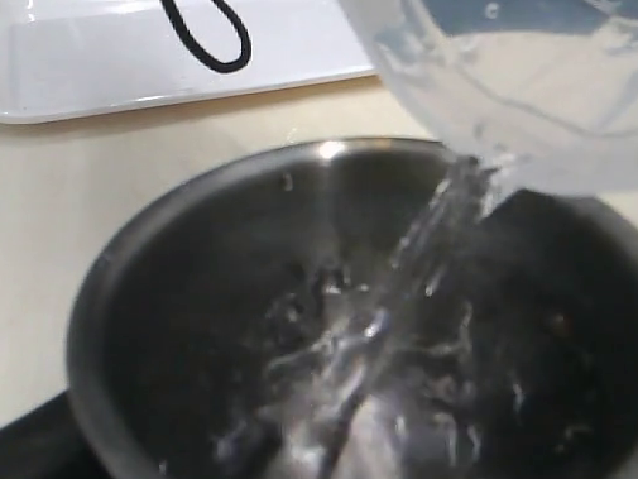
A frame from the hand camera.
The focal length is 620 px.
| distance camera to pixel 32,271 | 20 centimeters. |
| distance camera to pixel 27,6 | 39 centimeters. |
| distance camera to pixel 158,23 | 39 centimeters. |
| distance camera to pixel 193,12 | 40 centimeters. |
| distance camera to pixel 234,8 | 41 centimeters. |
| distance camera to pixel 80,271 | 20 centimeters. |
